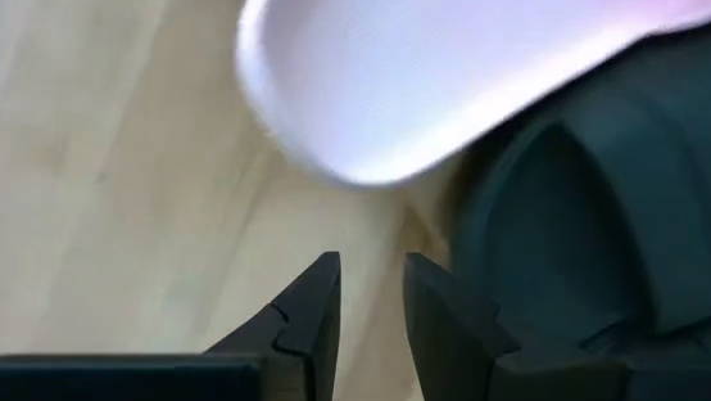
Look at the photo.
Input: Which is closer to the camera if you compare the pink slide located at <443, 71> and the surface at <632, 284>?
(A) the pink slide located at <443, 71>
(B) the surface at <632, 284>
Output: A
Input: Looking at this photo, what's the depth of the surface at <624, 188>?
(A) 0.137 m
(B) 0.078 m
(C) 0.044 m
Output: A
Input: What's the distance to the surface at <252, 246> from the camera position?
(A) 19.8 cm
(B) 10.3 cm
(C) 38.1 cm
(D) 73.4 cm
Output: A
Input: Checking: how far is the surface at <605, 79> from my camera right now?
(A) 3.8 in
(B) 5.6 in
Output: B
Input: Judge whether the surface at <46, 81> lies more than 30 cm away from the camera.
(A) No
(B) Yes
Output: A
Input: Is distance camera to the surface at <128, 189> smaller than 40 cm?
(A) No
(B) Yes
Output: B
